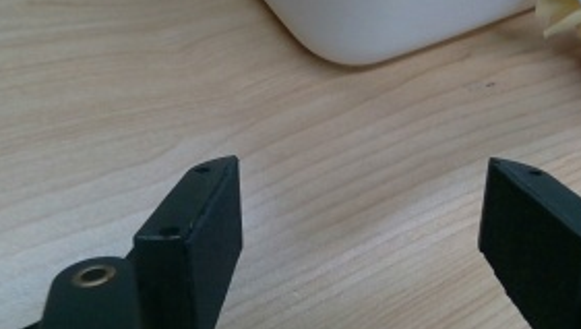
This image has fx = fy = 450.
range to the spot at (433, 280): 0.164 m
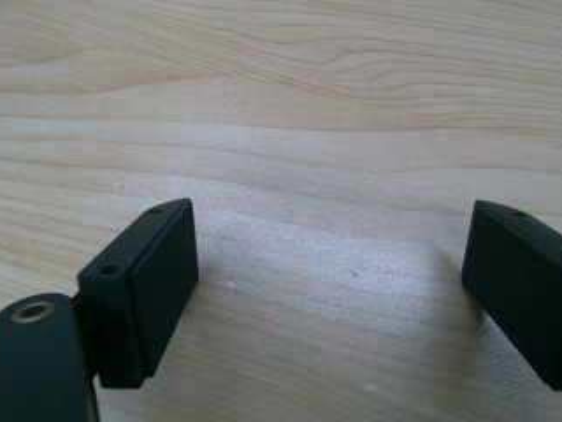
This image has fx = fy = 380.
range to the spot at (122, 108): 0.133 m
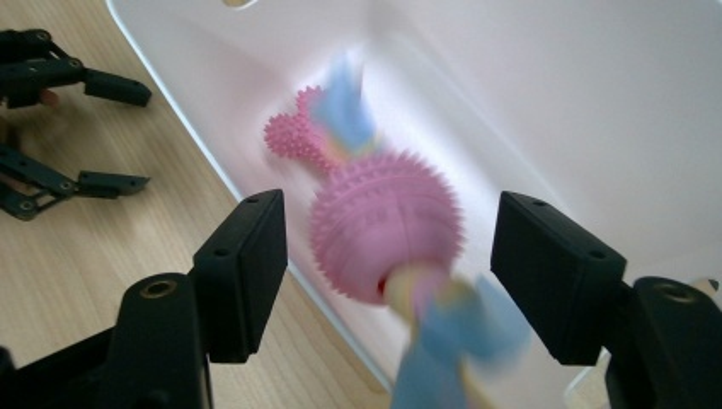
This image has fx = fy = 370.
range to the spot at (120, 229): 0.266 m
